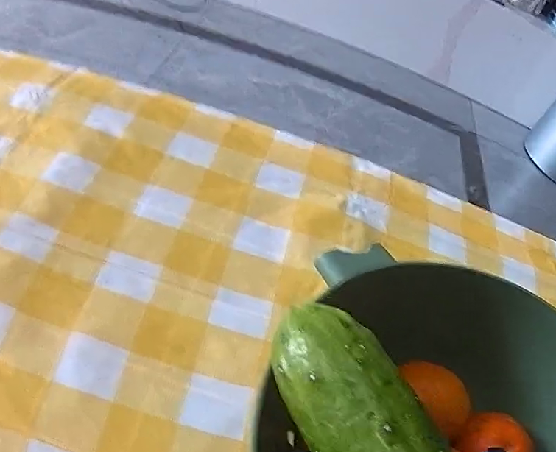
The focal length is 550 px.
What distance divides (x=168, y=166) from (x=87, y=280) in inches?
4.00

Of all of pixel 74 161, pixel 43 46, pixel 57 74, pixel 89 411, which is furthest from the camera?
pixel 43 46

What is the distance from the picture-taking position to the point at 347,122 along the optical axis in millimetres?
1247

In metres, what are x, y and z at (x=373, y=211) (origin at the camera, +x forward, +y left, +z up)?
(0.373, -0.065, 0.010)

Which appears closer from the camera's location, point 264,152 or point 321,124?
point 264,152

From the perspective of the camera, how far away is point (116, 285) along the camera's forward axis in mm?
276

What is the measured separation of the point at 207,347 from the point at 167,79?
3.262ft

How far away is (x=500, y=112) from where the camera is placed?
1.569m

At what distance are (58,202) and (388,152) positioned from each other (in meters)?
0.996

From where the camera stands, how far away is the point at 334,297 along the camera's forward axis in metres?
0.204

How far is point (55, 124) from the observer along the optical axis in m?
0.344

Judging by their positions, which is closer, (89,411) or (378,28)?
(89,411)

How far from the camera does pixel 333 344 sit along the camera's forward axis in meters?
0.155

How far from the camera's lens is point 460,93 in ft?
5.124

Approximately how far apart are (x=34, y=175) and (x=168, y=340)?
0.138 m

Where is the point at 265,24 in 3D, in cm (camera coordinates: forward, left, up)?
(146.3, 5.5, 56.0)

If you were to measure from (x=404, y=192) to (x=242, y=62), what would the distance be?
38.75 inches

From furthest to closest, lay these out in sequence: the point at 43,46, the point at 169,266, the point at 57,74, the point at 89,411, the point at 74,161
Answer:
1. the point at 43,46
2. the point at 57,74
3. the point at 74,161
4. the point at 169,266
5. the point at 89,411

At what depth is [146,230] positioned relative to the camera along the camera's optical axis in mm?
307

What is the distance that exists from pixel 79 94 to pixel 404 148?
3.249 ft

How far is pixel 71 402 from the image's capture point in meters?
0.226

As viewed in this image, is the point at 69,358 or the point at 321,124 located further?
the point at 321,124

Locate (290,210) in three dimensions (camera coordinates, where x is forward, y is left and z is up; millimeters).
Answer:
(351, -8, 10)
